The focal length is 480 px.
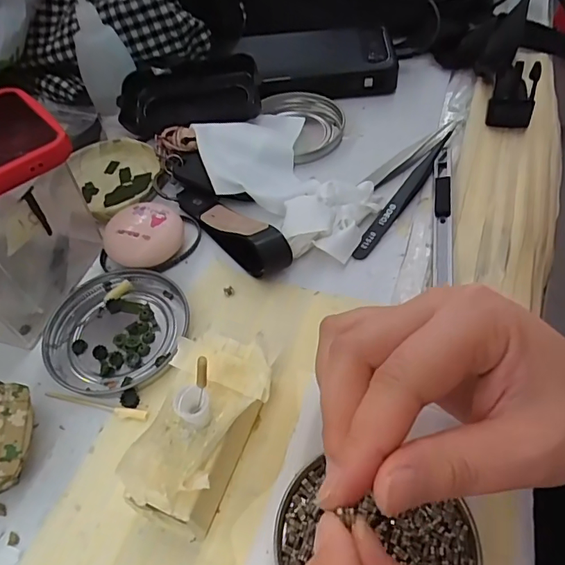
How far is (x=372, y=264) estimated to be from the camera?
29.3cm

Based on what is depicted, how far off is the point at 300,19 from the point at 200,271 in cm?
32.3

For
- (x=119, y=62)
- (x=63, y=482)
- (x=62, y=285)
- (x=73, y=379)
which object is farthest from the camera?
(x=119, y=62)

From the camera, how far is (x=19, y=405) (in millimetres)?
232

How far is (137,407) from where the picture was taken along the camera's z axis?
0.815ft

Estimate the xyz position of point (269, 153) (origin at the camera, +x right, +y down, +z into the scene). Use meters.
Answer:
(-0.009, -0.093, 0.348)

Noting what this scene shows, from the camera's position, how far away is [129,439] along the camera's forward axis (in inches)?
9.33

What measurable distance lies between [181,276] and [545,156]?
0.263 metres

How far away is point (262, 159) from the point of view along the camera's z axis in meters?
0.344

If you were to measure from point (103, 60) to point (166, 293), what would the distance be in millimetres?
218

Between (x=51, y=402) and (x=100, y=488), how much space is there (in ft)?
0.187

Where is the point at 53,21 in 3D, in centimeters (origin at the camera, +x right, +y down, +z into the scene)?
(-19.6, -22.3, 41.4)

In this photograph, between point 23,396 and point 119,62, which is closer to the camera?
point 23,396

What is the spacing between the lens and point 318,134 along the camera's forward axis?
1.252ft

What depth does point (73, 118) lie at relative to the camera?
0.398m

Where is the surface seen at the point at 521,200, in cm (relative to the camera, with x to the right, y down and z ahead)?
(15.1, -5.1, 30.5)

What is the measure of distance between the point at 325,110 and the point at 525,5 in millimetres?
190

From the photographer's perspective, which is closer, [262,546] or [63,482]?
[262,546]

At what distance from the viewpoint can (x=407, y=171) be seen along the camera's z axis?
336 mm

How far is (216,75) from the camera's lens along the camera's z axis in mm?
389

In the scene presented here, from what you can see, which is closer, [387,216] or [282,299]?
[282,299]

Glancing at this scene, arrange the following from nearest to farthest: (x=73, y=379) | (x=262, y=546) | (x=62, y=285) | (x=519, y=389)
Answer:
(x=519, y=389), (x=262, y=546), (x=73, y=379), (x=62, y=285)

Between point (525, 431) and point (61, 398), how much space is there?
0.716 ft
